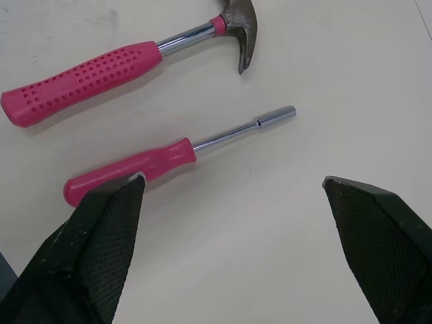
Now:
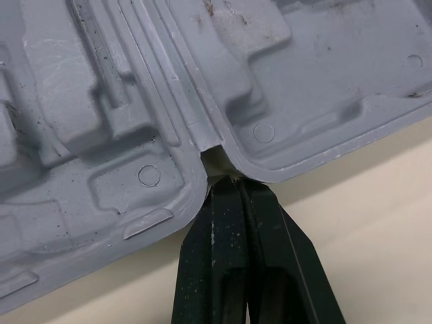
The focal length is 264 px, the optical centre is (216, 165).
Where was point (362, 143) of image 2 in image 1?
out of view
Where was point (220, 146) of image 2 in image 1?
out of view
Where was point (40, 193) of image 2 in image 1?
out of view
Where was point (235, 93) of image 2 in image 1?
out of view
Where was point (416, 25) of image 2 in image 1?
out of view
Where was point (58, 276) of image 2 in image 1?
out of view
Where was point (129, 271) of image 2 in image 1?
out of view
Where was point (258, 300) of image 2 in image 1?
on the gripper
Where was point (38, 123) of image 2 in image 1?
out of view
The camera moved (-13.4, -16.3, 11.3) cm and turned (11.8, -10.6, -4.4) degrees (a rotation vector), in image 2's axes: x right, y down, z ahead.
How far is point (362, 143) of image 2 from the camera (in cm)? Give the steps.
Match in image 1: out of view, so can't triangulate
Estimated depth ≈ 8.4 cm
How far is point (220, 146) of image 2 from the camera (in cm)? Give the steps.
Match in image 1: out of view, so can't triangulate
Estimated depth ≈ 8.3 cm
